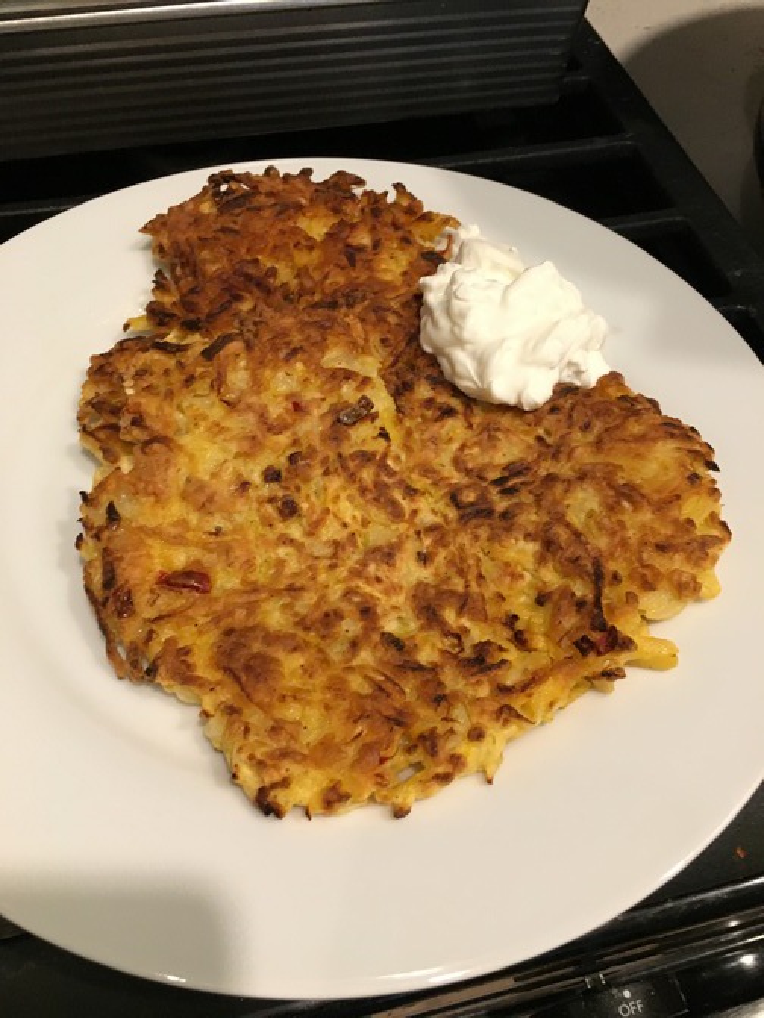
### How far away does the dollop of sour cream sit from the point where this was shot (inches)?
18

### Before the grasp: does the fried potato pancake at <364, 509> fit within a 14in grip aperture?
Yes.

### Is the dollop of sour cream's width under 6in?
Yes.

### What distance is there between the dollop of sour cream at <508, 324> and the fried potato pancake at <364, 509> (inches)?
3

